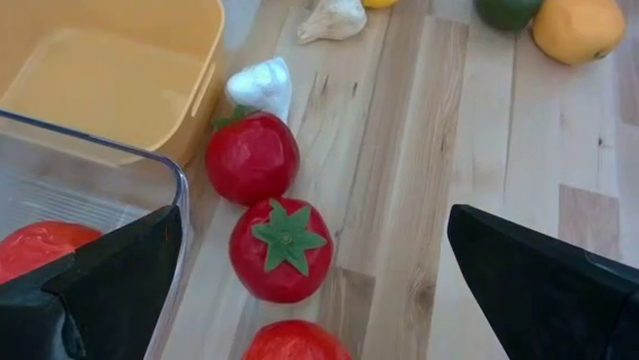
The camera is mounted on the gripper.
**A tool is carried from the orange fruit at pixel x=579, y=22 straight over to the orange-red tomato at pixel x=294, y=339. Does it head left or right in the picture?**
left

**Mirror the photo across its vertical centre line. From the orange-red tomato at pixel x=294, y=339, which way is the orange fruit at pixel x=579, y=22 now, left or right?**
left

